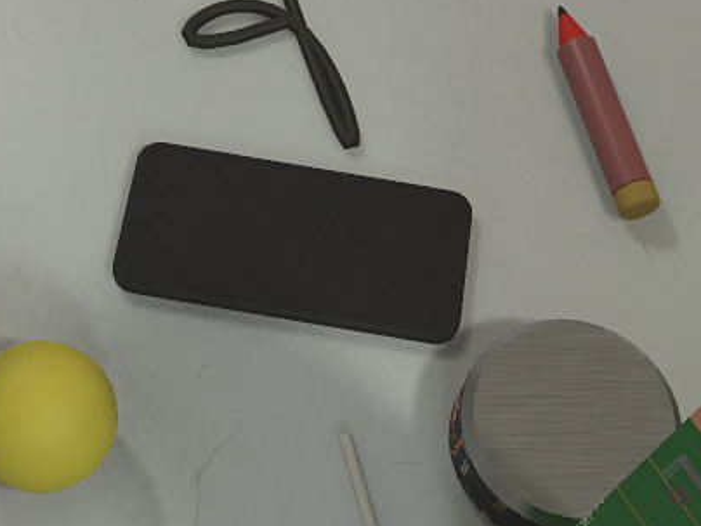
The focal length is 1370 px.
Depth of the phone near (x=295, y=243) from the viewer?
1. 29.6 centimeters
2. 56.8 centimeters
2. 56.8 centimeters
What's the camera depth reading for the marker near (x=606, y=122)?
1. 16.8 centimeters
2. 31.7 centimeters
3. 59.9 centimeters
3. 59.9 centimeters
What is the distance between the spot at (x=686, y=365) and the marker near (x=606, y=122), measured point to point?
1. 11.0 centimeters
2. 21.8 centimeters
1. 11.0 centimeters
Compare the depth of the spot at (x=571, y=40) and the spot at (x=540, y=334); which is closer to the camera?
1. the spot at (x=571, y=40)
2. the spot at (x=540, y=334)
2. the spot at (x=540, y=334)
